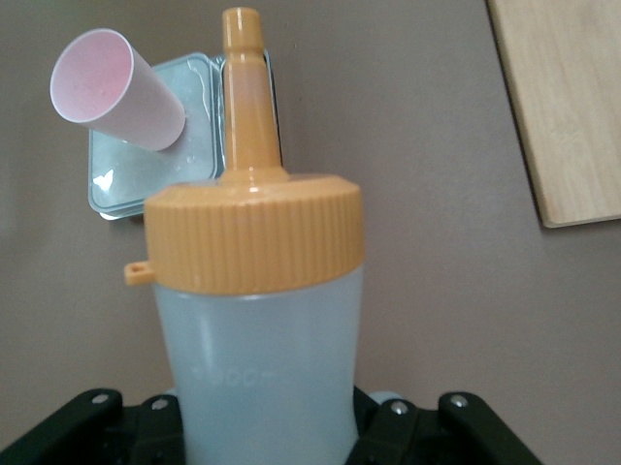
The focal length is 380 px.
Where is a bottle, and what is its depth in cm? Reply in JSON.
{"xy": [253, 268], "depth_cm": 7.1}
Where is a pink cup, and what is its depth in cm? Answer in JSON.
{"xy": [107, 91], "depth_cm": 32.0}
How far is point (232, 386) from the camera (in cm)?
7.9
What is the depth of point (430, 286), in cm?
30.3
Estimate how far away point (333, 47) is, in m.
0.364
